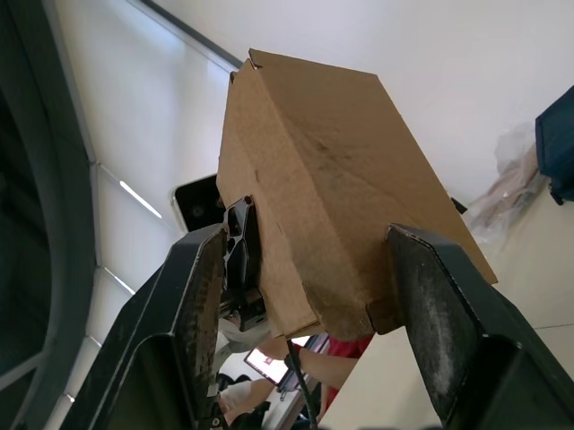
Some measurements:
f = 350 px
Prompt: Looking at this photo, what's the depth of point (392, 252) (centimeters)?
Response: 9.7 centimeters.

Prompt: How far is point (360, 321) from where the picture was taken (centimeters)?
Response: Its depth is about 9.3 centimeters.

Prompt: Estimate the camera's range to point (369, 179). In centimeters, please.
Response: About 11.6 centimeters from the camera.

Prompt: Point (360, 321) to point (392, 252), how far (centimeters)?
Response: Around 2.0 centimeters, point to point.

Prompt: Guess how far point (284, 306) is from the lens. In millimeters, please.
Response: Point (284, 306) sits about 137 millimeters away.

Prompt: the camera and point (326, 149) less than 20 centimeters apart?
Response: yes

